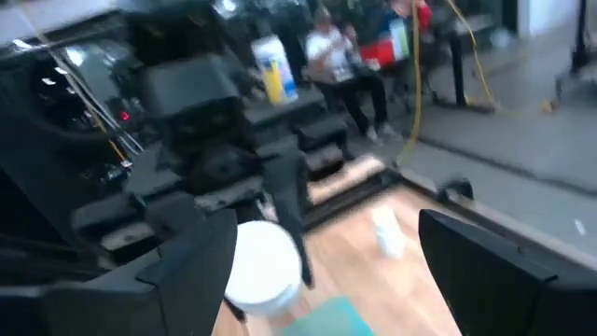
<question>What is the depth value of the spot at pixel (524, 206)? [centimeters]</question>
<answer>approximately 165.9 centimeters</answer>
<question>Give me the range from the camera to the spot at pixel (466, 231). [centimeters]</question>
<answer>approximately 8.3 centimeters</answer>
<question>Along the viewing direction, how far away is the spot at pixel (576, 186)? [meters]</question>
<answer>approximately 1.661 meters</answer>
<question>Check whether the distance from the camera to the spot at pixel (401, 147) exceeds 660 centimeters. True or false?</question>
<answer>false</answer>
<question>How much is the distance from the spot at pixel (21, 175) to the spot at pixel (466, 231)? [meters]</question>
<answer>approximately 2.881 meters</answer>
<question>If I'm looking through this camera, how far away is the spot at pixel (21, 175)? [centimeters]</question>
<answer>approximately 211.6 centimeters</answer>
